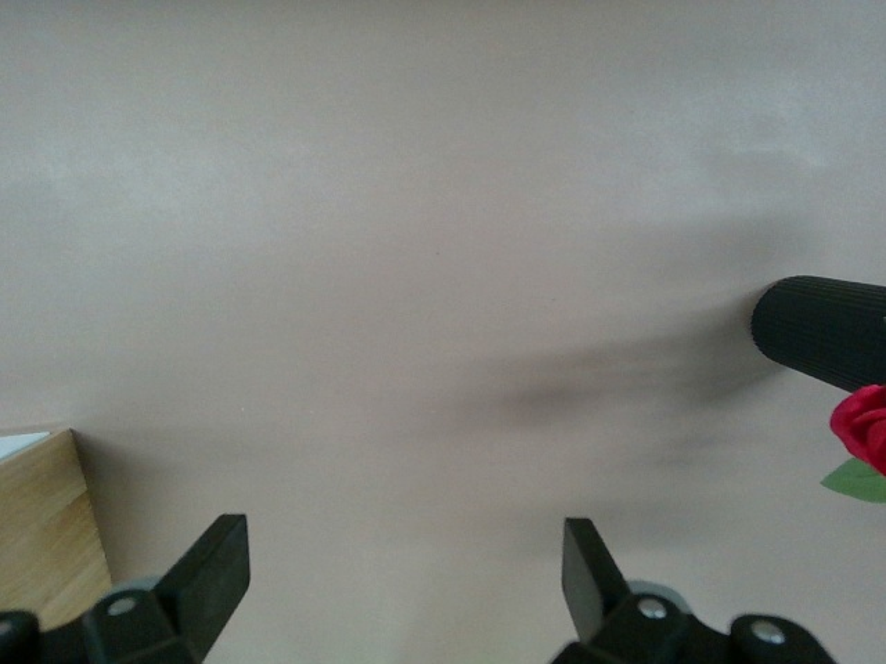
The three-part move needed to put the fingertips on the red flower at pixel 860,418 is 217 mm to the right, 6 mm up and 98 mm forward.
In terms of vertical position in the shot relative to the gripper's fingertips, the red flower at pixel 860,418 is further up.
